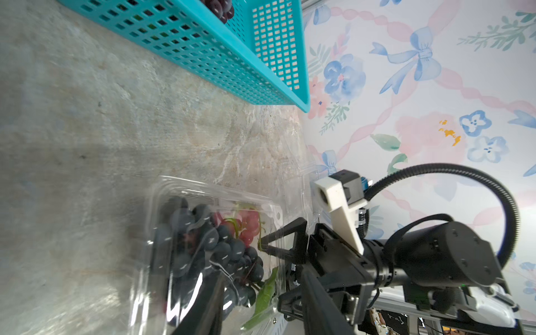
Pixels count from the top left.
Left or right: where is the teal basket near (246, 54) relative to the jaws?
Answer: left
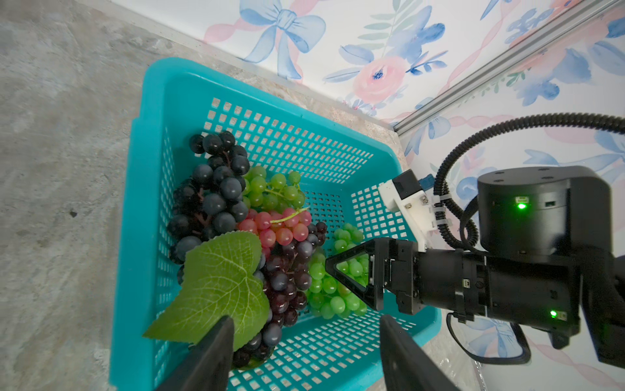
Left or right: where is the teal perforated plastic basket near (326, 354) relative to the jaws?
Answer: right
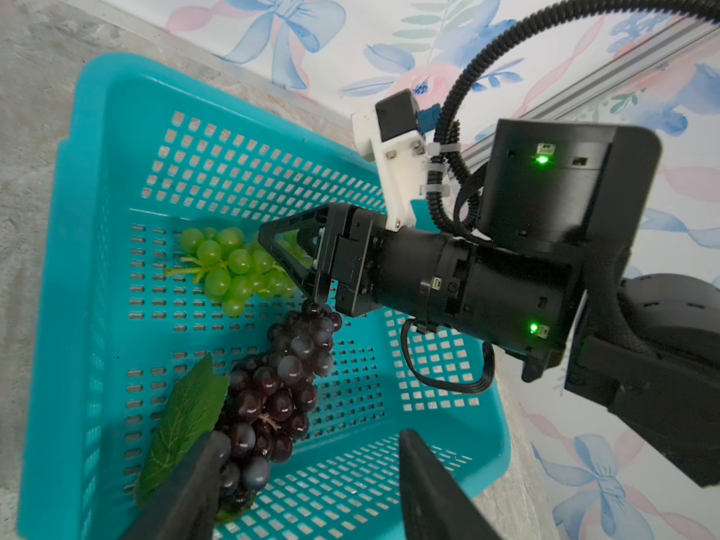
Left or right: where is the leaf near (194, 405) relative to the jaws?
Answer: left
